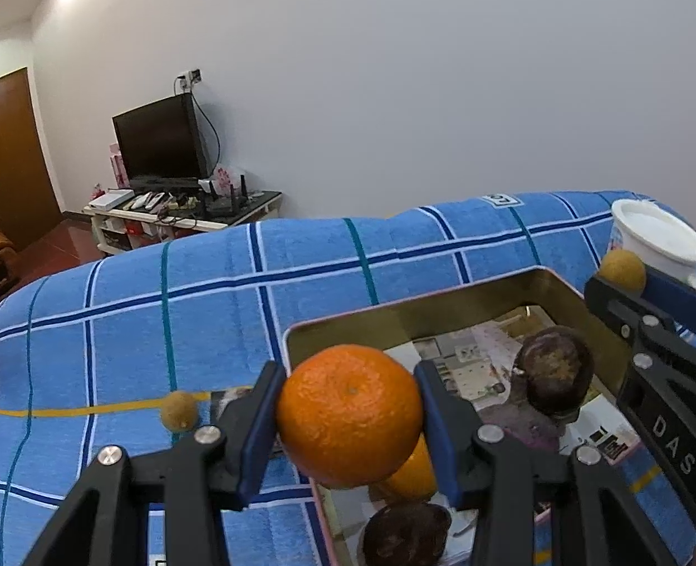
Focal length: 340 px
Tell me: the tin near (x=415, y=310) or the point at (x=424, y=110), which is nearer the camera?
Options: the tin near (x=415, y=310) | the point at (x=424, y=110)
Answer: the tin near (x=415, y=310)
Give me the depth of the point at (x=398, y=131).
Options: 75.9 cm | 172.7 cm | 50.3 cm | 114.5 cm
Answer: 114.5 cm
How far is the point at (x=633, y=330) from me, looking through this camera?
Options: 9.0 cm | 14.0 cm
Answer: 9.0 cm
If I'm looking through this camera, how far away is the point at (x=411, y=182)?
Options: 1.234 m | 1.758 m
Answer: 1.234 m
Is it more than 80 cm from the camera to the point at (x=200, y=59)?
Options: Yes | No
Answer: Yes
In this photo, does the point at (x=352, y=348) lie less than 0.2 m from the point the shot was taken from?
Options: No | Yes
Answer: Yes
